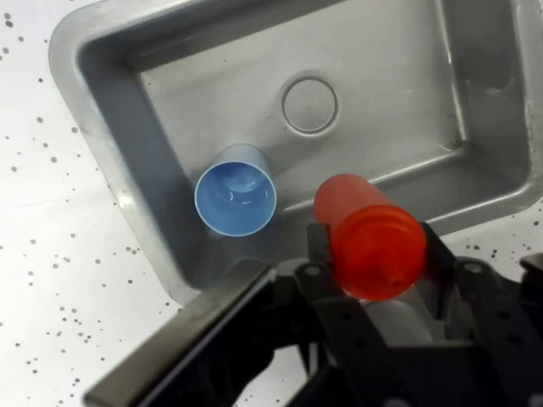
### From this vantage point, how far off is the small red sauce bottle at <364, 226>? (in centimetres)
Estimated at 14.2 cm.

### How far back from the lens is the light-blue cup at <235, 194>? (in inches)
It's 11.3 in away.

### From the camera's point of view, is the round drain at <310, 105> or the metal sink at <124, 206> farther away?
That's the round drain.

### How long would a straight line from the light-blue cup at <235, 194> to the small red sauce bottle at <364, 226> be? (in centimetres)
Around 16.1 cm.

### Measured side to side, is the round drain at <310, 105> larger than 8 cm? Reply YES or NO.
NO

